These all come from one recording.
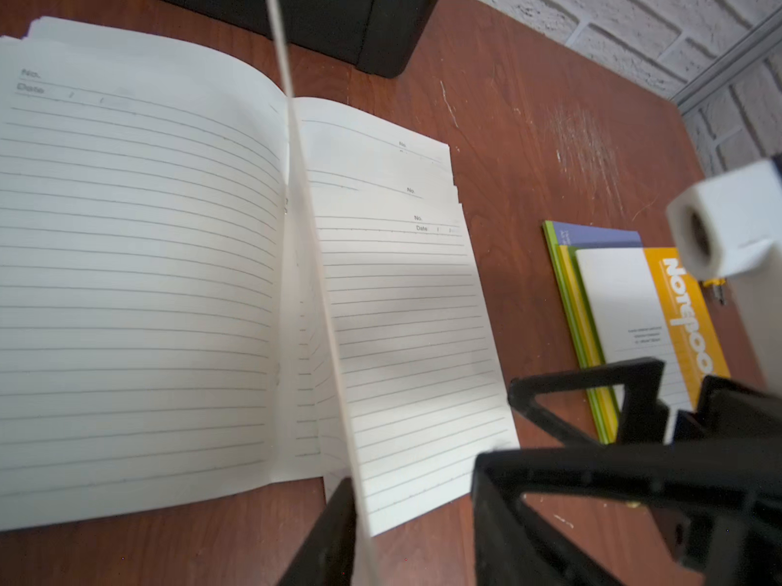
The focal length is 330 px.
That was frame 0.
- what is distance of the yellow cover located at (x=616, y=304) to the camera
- roughly 304 mm
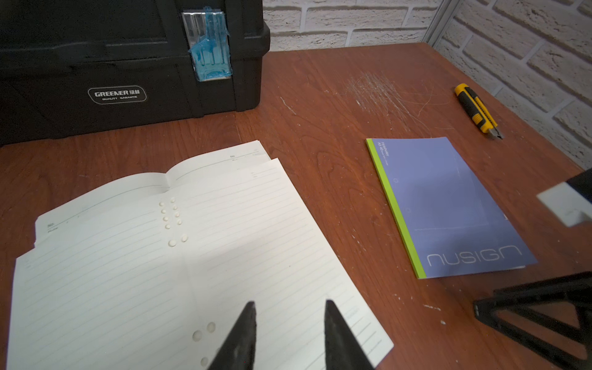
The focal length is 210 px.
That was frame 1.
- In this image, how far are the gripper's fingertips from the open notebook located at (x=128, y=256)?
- roughly 210 mm
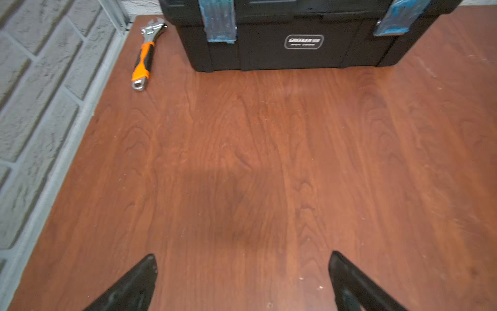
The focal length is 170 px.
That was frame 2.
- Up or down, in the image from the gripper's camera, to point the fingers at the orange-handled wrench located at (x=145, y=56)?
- up
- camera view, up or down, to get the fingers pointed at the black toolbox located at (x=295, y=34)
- up
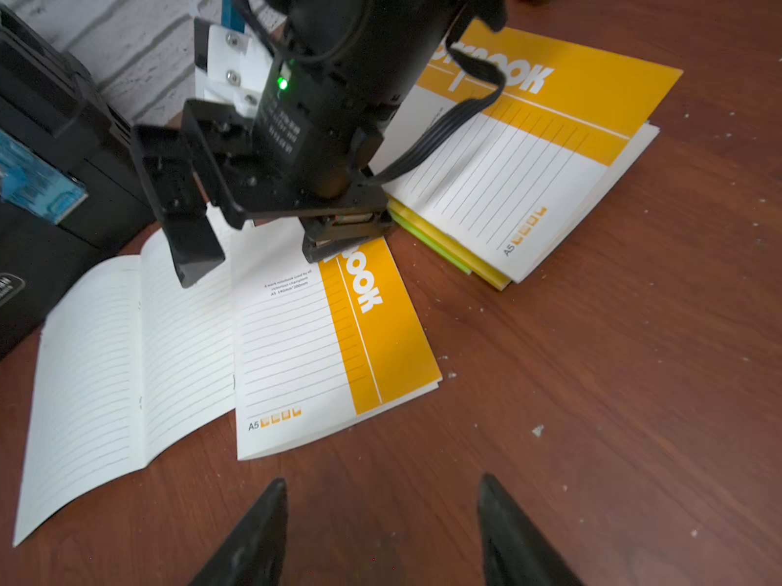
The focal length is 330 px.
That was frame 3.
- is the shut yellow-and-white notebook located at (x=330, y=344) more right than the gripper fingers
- no
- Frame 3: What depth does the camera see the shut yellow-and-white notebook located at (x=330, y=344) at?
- roughly 251 mm
